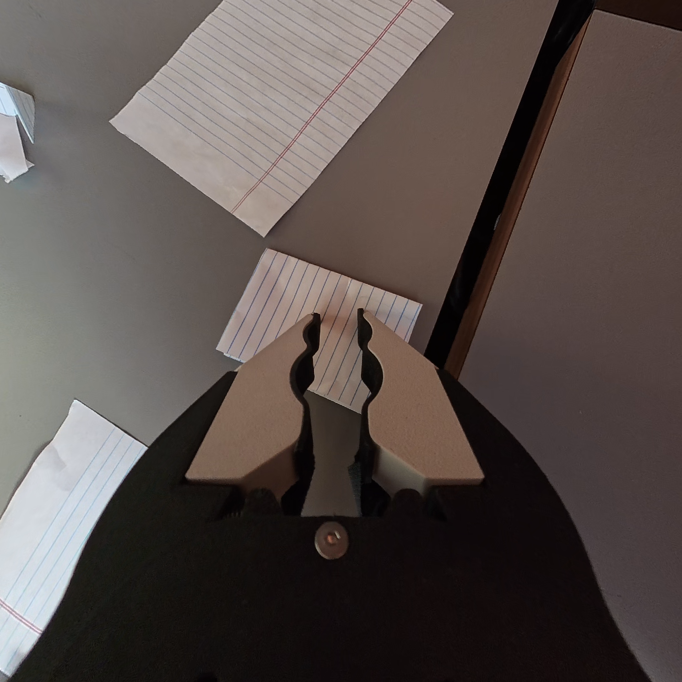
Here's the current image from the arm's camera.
The camera is separated from pixel (550, 289) by 152 mm.
The Euclidean distance from pixel (258, 36) to pixel (179, 340) measures 197 mm.
Pixel (180, 565) is at a depth of 47 mm.
The camera sees pixel (428, 351) at a depth of 153 mm.
When pixel (475, 375) and pixel (258, 36) are compared by camera distance, the farther is pixel (258, 36).
The straight-line distance between pixel (515, 288) and pixel (550, 289) is 18 mm.
By my estimate, pixel (515, 288) is 153 mm from the camera.
